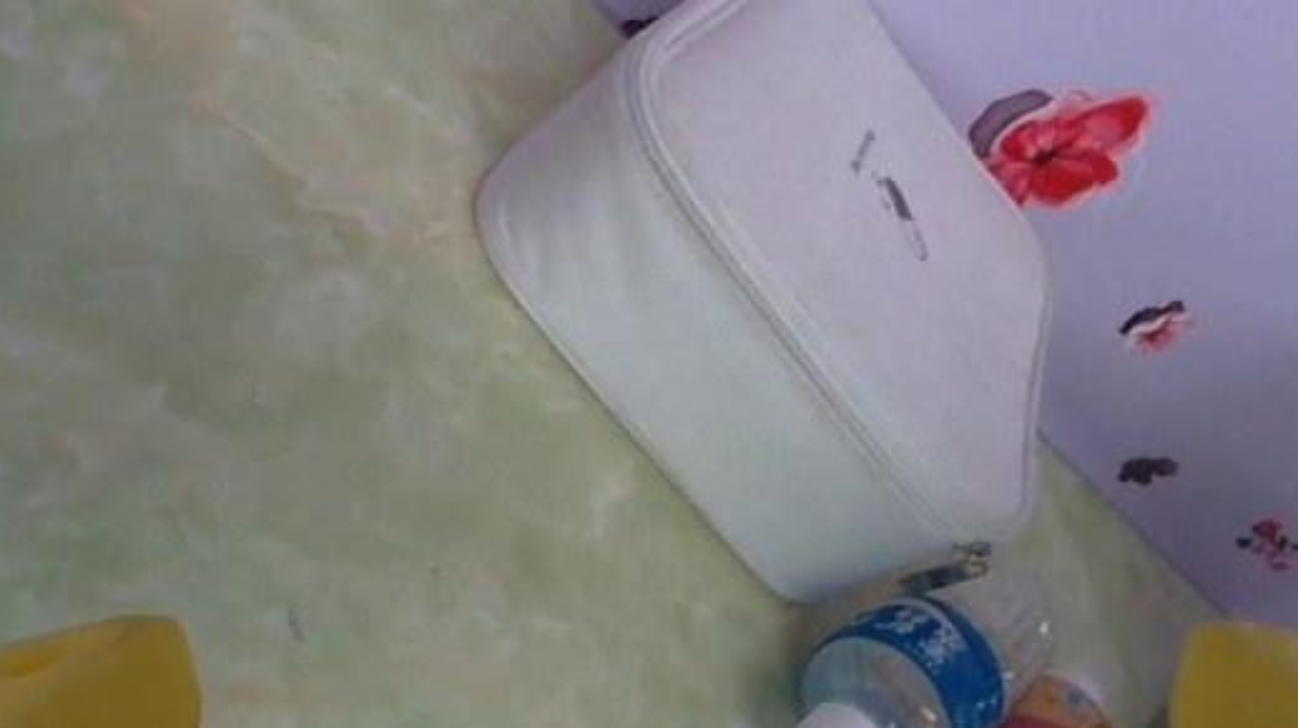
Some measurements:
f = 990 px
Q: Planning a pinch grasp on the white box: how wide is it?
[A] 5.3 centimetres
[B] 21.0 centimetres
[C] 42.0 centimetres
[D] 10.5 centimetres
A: B
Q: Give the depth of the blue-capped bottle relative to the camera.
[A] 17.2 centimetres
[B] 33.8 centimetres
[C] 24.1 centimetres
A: B
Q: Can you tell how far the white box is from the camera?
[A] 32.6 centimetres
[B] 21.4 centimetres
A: A
